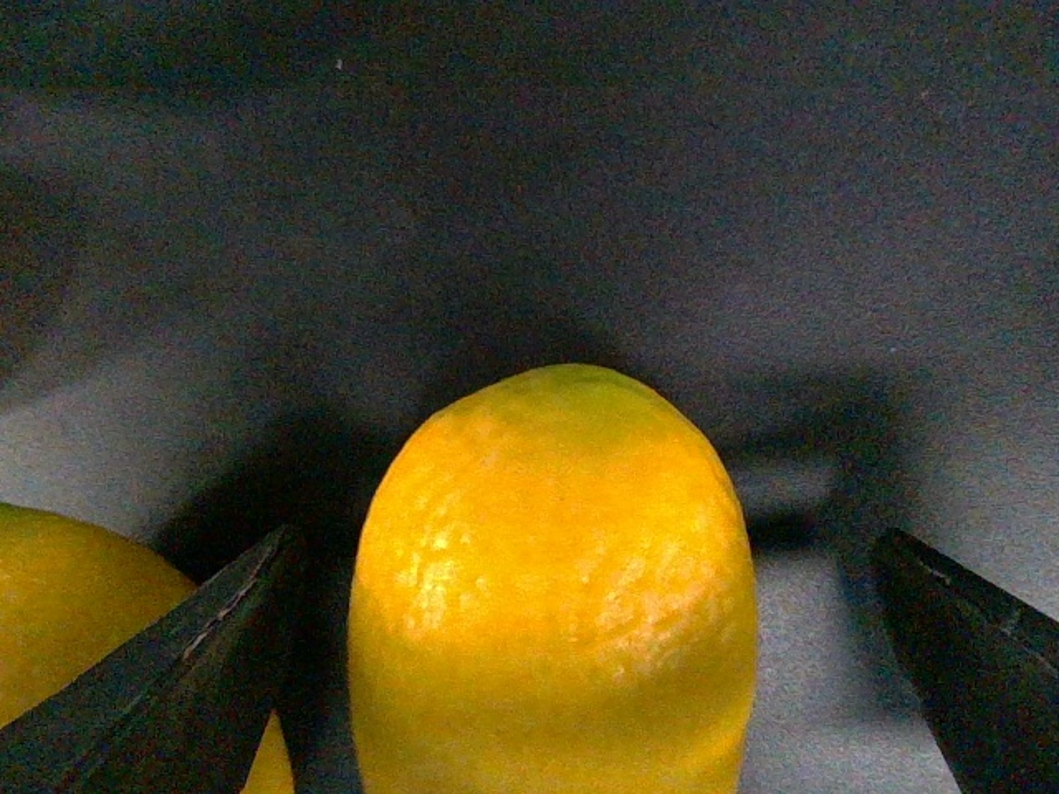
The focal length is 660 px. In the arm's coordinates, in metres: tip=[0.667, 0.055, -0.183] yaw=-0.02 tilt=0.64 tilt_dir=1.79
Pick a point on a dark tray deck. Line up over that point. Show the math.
Dark tray deck: at (497, 199)
Spot straight below the gripper: (581, 552)
Gap right in the picture ≈ -0.017 m
Gap up in the picture ≈ 0.061 m
Picture right, in the arm's axes = (cos(yaw), sin(yaw)) = (cos(-0.02), sin(-0.02)) = (1.000, -0.020)
Picture up, in the arm's axes = (-sin(yaw), cos(yaw)) = (0.020, 1.000)
Move = gap right × picture right + gap up × picture up = -0.017 × (1.000, -0.020) + 0.061 × (0.020, 1.000) = (-0.016, 0.061) m
New position = tip + move = (0.667, 0.055) + (-0.016, 0.061) = (0.651, 0.116) m
Length of the move = √((-0.016)² + 0.061²) = 0.063 m
Lined up before the move (within 0.02 m)? 0.063 ≥ 0.02, so no
